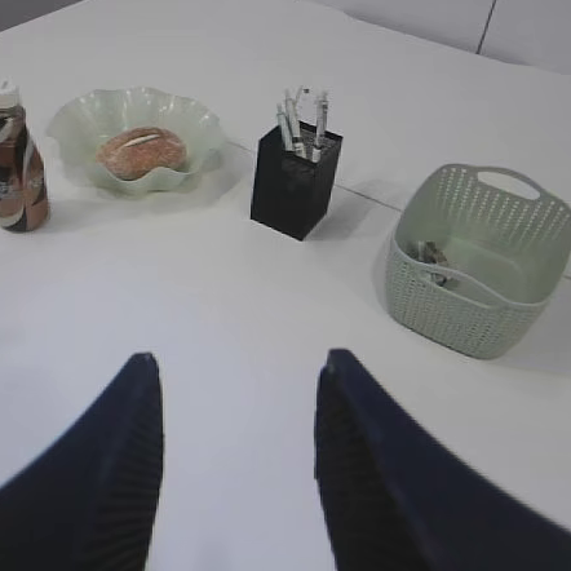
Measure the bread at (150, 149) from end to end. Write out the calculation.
Real span ≈ 10.2 cm
Edges: (99, 162), (181, 142)
Span in pixels = √((181 − 99)² + (162 − 142)²) = 84 px
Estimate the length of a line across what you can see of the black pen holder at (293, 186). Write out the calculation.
Real span ≈ 8.9 cm
Edges: (256, 174), (331, 189)
Span in pixels = √((331 − 256)² + (189 − 174)²) = 76 px
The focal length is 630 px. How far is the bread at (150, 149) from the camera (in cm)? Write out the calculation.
Distance = focal length × real span / span in pixels = 630 × 10.2 / 84 = 76.5 cm
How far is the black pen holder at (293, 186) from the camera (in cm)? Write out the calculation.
Distance = focal length × real span / span in pixels = 630 × 8.9 / 76 = 73.8 cm
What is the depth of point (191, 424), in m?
0.532
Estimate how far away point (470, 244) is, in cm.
74.7
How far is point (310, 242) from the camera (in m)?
0.733
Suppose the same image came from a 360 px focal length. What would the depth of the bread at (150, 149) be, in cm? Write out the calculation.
Distance = focal length × real span / span in pixels = 360 × 10.2 / 84 = 43.7 cm
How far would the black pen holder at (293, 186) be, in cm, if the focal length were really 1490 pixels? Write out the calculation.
Distance = focal length × real span / span in pixels = 1490 × 8.9 / 76 = 174.5 cm
